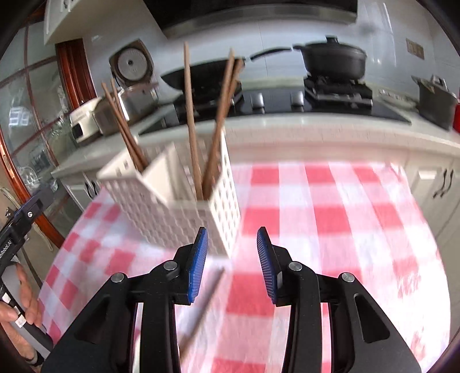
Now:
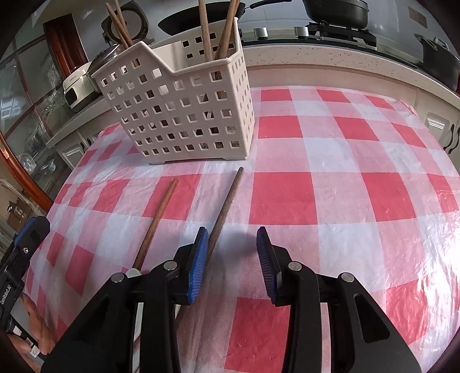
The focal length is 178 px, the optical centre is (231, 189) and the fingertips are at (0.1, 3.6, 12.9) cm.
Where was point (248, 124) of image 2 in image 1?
[232, 231]
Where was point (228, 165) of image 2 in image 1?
[214, 262]
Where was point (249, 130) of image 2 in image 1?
[233, 235]
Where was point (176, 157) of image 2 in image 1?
[173, 247]
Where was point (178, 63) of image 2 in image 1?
[173, 180]
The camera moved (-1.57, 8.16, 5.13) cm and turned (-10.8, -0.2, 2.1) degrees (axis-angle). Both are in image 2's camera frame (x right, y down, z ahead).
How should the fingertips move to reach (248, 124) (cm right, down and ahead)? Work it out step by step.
In image 1: (232, 231)
Lens distortion: small
Without the rotation = (232, 231) rotated by (10.8, 0.2, -2.1) degrees = (233, 197)
Shift in y = 197 - 124 = 73 px
Pixels from centre = 197 - 189 = 8 px
Depth = (focal length * move down - pixels from centre * move ahead) / shift = (178 * 8.16 - 8 * 5.13) / 73 = (1452.48 - 41.04) / 73 = 1411.44 / 73 = 19.3 cm
Right of the camera: about 2.0 cm
Down from the camera: about -7.5 cm
Offset = (right, down, depth) - fingertips = (2.0, -7.5, 19.3) - (0.1, 3.6, 12.9) = (1.9, -11.1, 6.4) cm
Between the fingers? no
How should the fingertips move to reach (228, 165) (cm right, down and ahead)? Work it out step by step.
In image 1: (214, 262)
Lens distortion: too large to triangulate
Depth by eye: about 19.0 cm
Right of the camera = (x - centre x) * depth / focal length = (228 - 231) * 19.0 / 178 = -0.3 cm
Down from the camera = (y - centre y) * depth / focal length = (165 - 189) * 19.0 / 178 = -2.6 cm
Offset = (right, down, depth) - fingertips = (-0.3, -2.6, 19.0) - (0.1, 3.6, 12.9) = (-0.4, -6.2, 6.1) cm
Between the fingers? no
